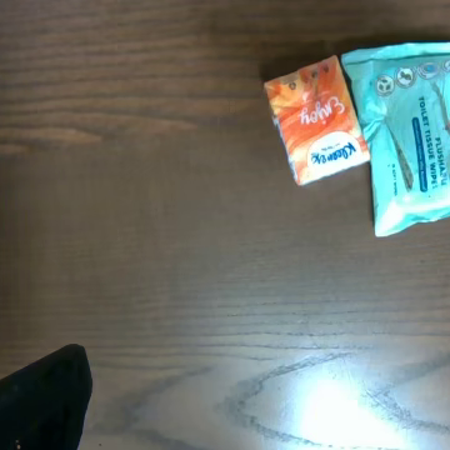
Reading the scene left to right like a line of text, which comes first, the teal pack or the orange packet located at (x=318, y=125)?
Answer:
the orange packet
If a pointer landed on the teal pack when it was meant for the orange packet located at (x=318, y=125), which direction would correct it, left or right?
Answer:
left
